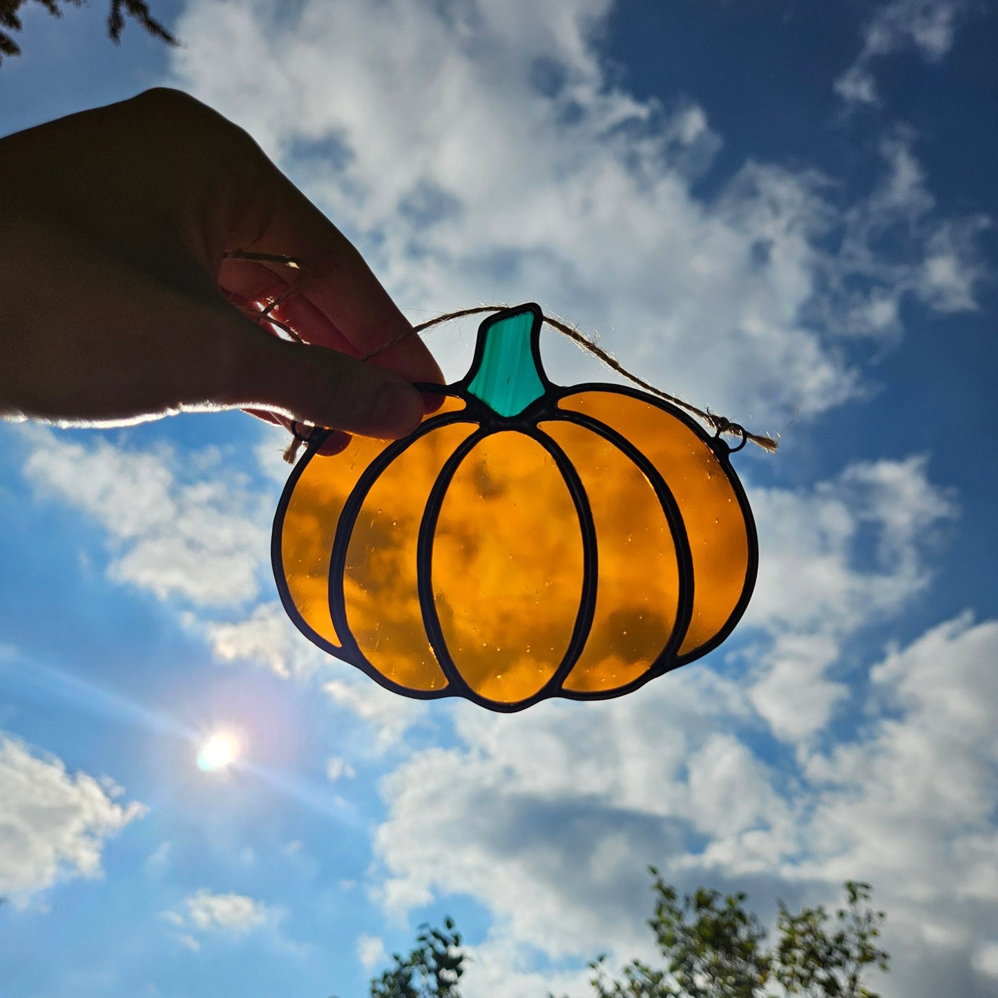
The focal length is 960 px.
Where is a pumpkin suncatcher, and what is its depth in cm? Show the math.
Location: (519, 536)
Edges: (271, 556), (751, 520)
Span in pixels = √((751 - 271)² + (556 - 520)²) = 481 px
Actual span ≈ 13.0 cm
Distance from the camera = focal length × actual span / span in pixels = 960 × 13.0 / 481 = 25.9 cm
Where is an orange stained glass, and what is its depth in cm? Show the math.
Location: (507, 568)
Edges: (507, 702), (511, 430)
Span in pixels = √((511 - 507)² + (702 - 430)²) = 272 px
Actual span ≈ 7.3 cm
Distance from the camera = focal length × actual span / span in pixels = 960 × 7.3 / 272 = 25.8 cm
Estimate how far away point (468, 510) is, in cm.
26.2
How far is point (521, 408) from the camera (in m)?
0.261
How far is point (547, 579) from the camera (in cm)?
25.8
